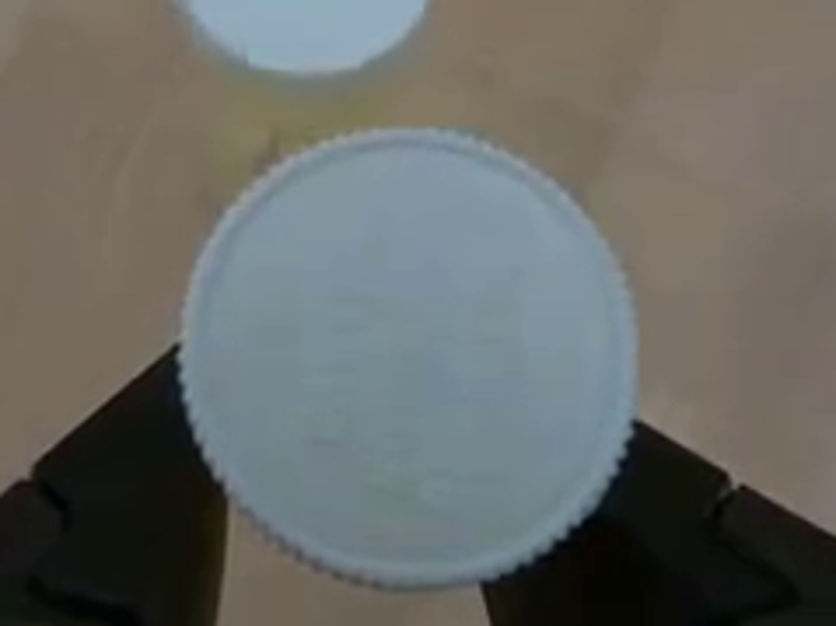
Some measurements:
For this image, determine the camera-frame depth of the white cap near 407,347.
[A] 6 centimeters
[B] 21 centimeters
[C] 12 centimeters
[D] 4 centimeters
A
